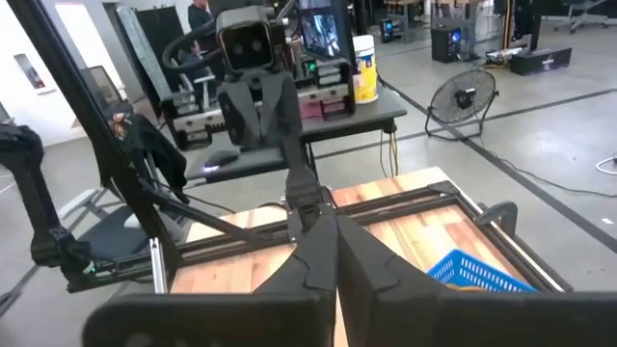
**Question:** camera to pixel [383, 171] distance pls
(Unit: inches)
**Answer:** Looks like 101 inches.

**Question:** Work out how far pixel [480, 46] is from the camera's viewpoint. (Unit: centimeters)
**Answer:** The camera is 482 centimeters from pixel [480, 46].

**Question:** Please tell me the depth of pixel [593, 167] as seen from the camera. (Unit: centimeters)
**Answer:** I'd estimate 210 centimeters.

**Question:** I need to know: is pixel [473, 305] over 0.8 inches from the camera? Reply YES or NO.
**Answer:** YES.

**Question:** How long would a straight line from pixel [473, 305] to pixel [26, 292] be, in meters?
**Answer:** Best guess: 2.99 meters.

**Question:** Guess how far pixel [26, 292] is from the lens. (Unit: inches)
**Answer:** Around 85 inches.

